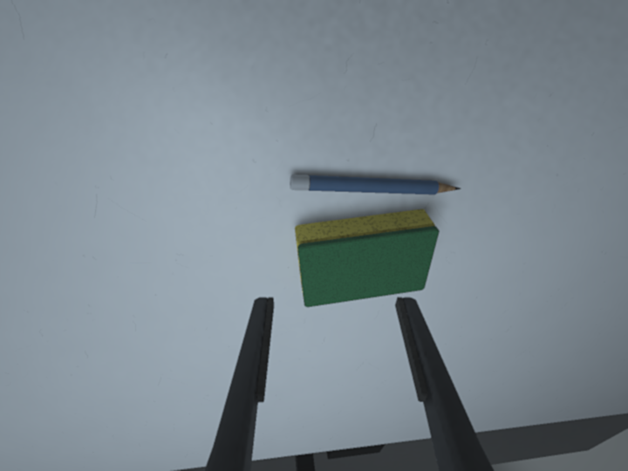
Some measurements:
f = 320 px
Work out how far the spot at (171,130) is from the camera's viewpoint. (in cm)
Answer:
Around 19.4 centimetres.
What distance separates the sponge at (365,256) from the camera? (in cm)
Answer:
It's 24.5 centimetres away.
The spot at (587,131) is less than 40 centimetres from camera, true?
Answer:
Yes.
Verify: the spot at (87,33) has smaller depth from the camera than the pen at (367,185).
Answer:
Yes.
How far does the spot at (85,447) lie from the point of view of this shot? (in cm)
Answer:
I'd say 45.0 centimetres.
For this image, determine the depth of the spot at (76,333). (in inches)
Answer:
Its depth is about 11.7 inches.
